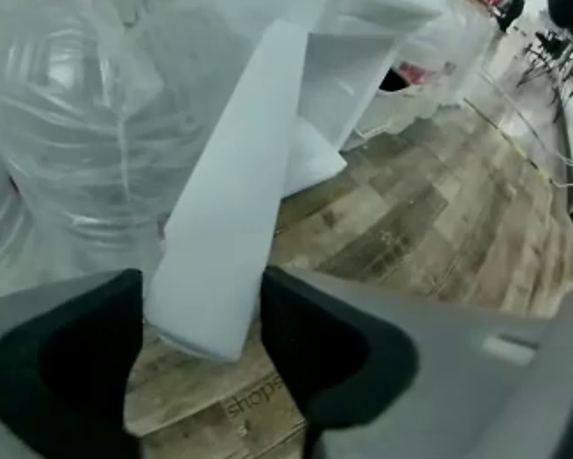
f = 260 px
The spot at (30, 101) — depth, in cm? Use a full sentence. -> The spot at (30, 101) has a depth from the camera of 9.4 cm.
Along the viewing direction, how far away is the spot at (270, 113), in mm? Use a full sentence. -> Measured from the camera, the spot at (270, 113) is 132 mm away.
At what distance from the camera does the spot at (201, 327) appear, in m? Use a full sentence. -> In this image, the depth of the spot at (201, 327) is roughly 0.095 m.
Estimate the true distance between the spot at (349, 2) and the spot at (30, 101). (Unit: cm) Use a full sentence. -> The straight-line distance between the spot at (349, 2) and the spot at (30, 101) is 29.5 cm.
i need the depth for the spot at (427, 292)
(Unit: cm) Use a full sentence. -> The spot at (427, 292) is at a depth of 63.6 cm.
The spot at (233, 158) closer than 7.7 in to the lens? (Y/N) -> Y
